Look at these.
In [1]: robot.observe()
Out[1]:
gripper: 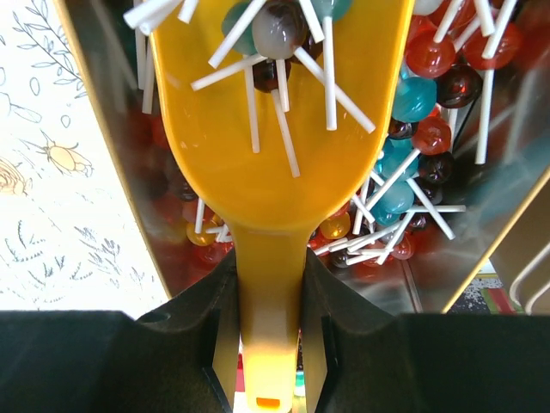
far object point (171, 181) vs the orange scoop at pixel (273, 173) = point (171, 181)
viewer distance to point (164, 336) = 4.3 cm
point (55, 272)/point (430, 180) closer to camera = point (430, 180)
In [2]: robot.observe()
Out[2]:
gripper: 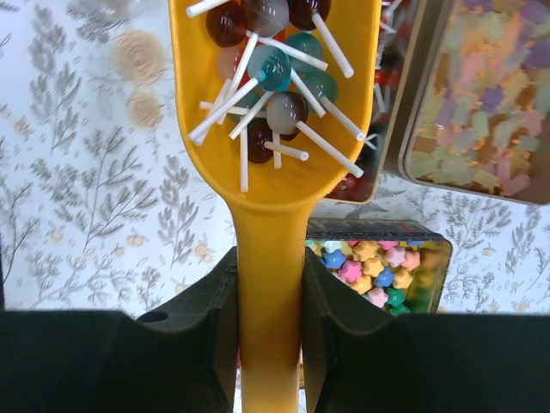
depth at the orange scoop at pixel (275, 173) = 11.6 cm
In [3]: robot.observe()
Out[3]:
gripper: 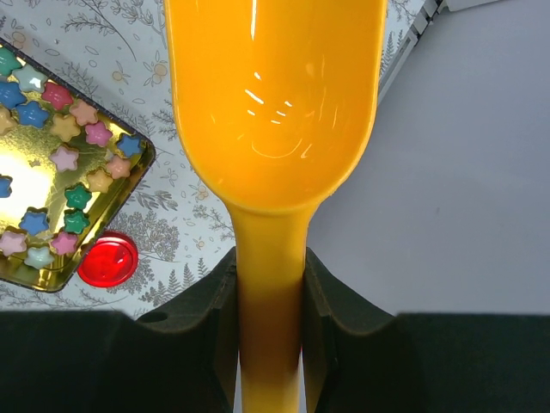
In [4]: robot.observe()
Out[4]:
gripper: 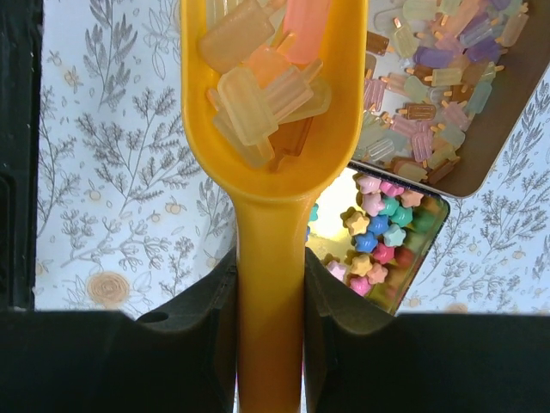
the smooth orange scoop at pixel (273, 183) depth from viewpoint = 10.5 cm
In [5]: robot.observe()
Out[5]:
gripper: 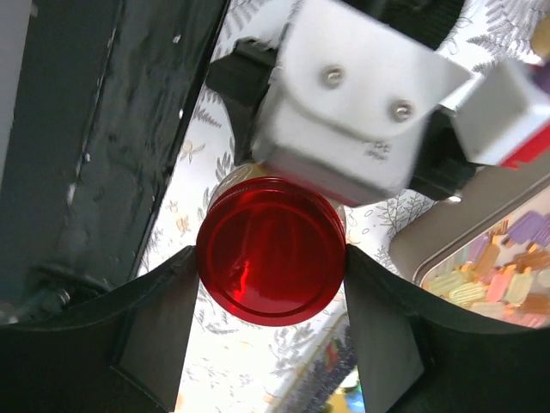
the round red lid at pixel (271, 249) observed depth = 13.5 cm
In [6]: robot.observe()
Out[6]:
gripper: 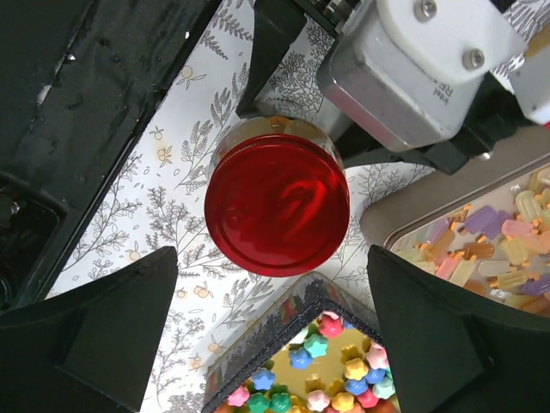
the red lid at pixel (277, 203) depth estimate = 14.1 cm
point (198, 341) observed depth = 33.4 cm
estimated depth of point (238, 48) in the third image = 10.6 cm
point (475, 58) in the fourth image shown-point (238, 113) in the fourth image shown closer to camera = point (238, 113) in the fourth image shown
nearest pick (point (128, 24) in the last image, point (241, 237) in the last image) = point (241, 237) in the last image
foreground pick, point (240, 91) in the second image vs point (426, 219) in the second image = point (240, 91) in the second image
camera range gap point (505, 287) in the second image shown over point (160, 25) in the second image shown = 16.4 cm
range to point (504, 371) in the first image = 3.1 cm
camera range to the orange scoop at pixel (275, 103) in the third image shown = 10.9 cm
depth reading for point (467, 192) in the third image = 38.1 cm
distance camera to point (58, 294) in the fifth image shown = 29.9 cm
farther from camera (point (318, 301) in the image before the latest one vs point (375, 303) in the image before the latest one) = point (318, 301) in the image before the latest one
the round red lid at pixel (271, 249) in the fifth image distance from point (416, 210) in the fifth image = 17.7 cm
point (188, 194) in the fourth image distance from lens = 30.9 cm
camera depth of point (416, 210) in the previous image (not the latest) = 26.9 cm
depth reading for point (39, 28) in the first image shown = 11.2 cm
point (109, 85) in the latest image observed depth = 24.3 cm
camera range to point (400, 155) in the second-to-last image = 8.8 cm
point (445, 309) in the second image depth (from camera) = 42.4 cm
